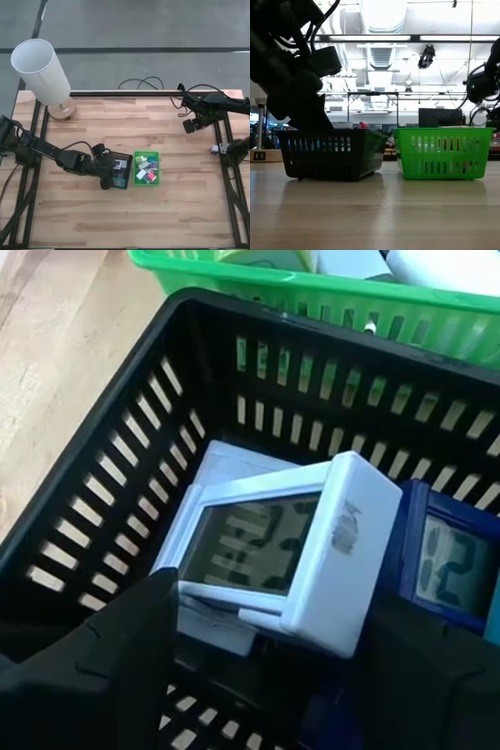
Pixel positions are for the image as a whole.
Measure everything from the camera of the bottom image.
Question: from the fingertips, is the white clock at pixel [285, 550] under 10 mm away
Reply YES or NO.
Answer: NO

